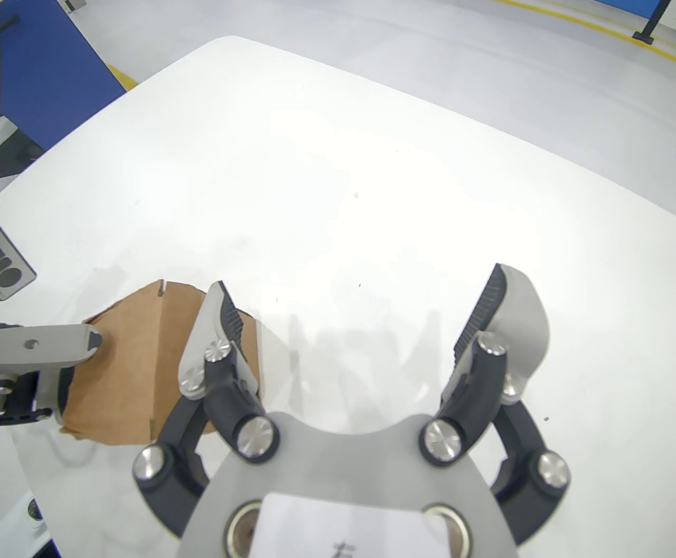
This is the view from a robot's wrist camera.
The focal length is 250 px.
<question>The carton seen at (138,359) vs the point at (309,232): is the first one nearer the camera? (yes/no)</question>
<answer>Yes.</answer>
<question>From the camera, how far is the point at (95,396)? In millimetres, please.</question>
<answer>125 mm.</answer>
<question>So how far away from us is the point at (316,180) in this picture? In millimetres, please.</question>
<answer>296 mm.</answer>
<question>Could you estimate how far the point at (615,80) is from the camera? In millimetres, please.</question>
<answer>1369 mm.</answer>
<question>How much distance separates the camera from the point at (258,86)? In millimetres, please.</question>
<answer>397 mm.</answer>
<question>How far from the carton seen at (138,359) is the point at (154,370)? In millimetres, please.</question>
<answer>14 mm.</answer>
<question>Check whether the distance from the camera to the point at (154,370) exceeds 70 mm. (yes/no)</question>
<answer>Yes.</answer>
